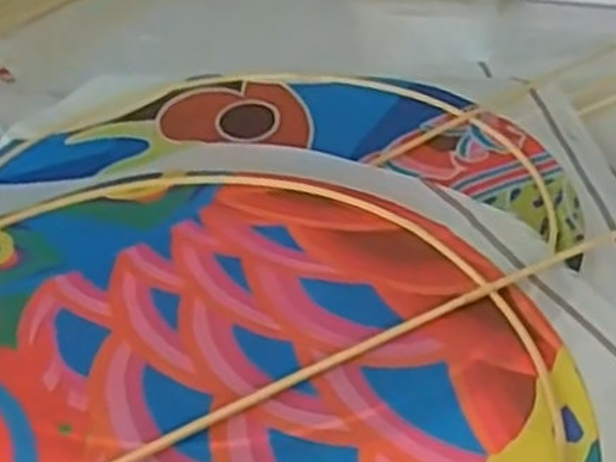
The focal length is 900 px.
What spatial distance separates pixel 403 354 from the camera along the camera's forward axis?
0.577 m

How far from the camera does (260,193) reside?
0.741m

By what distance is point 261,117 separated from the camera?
88.6 cm

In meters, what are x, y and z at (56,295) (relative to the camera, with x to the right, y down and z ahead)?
(-0.175, 0.046, 0.650)

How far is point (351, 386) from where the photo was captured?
0.559 meters

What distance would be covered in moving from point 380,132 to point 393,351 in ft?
1.005

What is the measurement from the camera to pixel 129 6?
60.67 inches

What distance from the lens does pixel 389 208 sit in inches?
27.84

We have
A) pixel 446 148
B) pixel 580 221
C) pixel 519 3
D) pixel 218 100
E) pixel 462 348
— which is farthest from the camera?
pixel 519 3

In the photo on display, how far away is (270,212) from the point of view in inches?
28.36

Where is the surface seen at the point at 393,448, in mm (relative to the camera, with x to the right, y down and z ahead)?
(50, 128, 521)

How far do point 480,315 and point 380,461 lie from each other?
138 mm

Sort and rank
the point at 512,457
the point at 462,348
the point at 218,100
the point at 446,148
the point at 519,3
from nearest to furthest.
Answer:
the point at 512,457 < the point at 462,348 < the point at 446,148 < the point at 218,100 < the point at 519,3

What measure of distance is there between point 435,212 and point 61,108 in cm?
44.8

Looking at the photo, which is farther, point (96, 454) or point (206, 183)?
point (206, 183)

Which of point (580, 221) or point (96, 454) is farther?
point (580, 221)

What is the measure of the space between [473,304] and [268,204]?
0.657 feet

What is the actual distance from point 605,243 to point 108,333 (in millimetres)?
365

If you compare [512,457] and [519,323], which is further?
[519,323]

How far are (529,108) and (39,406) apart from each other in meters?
0.517

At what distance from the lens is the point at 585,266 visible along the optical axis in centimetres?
64.4

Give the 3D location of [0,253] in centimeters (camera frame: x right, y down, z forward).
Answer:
(-22.8, 1.8, 69.6)

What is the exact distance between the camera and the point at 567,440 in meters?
0.513
